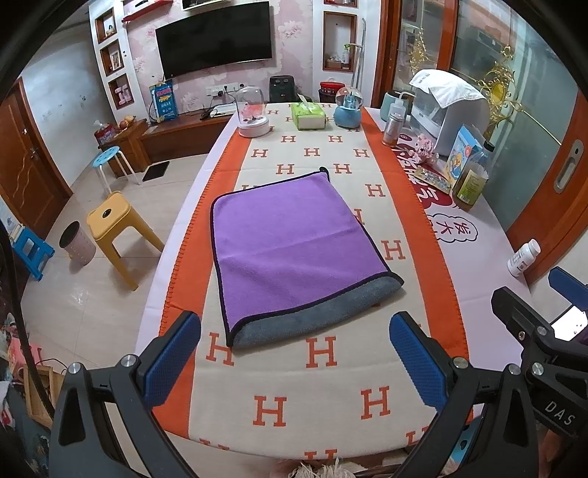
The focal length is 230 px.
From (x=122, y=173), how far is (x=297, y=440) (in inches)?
109.35

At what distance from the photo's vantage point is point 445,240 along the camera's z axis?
42.0 cm

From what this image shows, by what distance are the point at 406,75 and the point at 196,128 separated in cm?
183.7

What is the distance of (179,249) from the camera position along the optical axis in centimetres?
41.7

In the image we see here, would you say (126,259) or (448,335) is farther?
(126,259)

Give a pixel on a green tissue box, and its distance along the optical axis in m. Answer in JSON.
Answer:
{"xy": [308, 116], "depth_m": 0.653}

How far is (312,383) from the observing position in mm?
279

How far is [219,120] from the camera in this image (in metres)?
1.70

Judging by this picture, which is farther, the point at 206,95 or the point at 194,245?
the point at 206,95

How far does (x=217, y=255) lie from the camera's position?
1.312 ft

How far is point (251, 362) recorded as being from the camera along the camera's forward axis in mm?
298

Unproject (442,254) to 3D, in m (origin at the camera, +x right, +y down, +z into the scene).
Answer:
(0.312, 0.012, 0.398)

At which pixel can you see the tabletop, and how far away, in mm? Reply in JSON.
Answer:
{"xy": [176, 235], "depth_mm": 438}

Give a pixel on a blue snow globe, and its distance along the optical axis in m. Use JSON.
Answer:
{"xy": [348, 109], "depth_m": 0.655}

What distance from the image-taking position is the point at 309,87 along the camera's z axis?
5.803ft

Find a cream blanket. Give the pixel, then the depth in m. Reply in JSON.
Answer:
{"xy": [319, 401], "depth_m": 0.263}

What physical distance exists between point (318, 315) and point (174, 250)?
309mm

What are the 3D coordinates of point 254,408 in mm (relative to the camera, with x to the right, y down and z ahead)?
(-54, 223, 257)

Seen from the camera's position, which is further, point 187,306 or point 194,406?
point 187,306

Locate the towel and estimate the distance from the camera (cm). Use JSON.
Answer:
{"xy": [294, 246], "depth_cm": 41.0}

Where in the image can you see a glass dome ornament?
(251, 114)

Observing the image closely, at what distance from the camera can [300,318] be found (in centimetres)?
32.6

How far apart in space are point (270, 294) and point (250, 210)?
0.637ft
